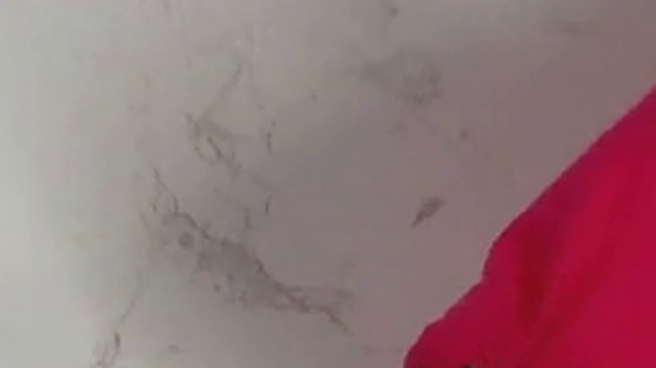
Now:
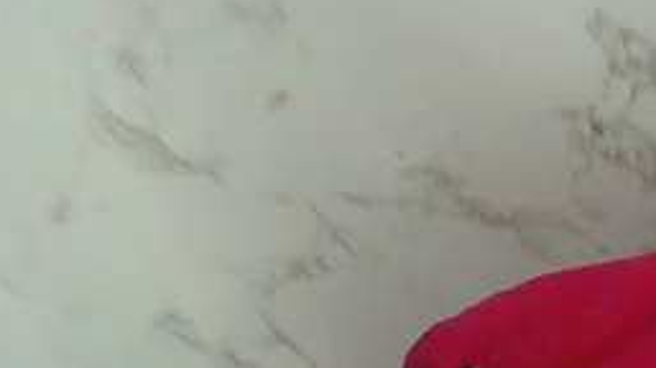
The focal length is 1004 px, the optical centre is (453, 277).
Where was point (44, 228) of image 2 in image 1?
out of view
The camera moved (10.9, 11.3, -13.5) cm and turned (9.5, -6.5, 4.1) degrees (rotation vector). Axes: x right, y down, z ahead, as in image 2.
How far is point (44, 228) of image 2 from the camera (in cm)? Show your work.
In image 1: out of view, so can't triangulate
Depth ≈ 45.1 cm
